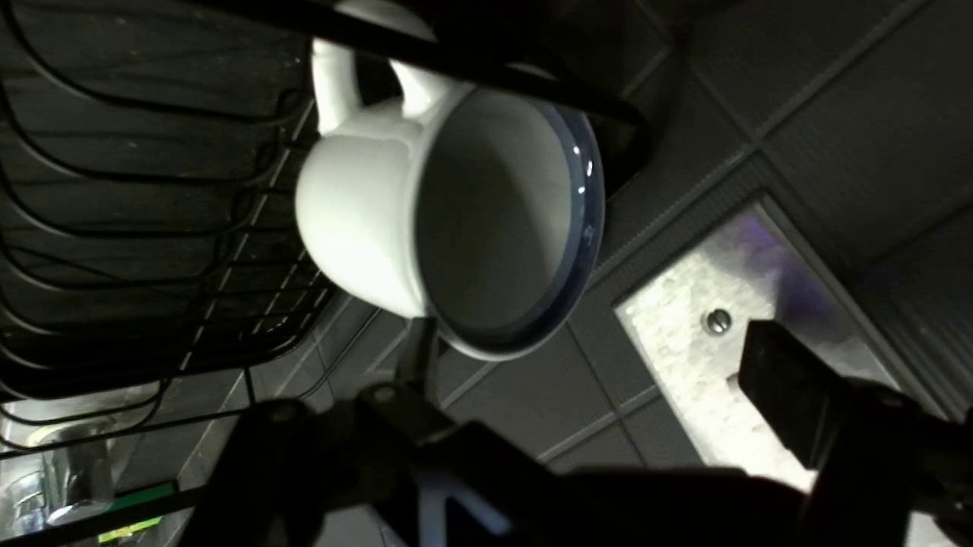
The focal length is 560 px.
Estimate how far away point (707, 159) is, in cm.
18.5
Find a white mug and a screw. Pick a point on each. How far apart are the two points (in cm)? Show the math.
White mug: at (451, 206), depth ~ 19.7 cm
Screw: at (717, 317), depth ~ 18.1 cm
Difference across the image ~ 9.6 cm
Depth difference = 19.7 - 18.1 = 1.6 cm
Total distance = sqrt(difference across the image**2 + depth difference**2) = sqrt(9.6**2 + 1.6**2) = 9.7 cm
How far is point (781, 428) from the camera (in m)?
0.14
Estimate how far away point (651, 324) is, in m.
0.20
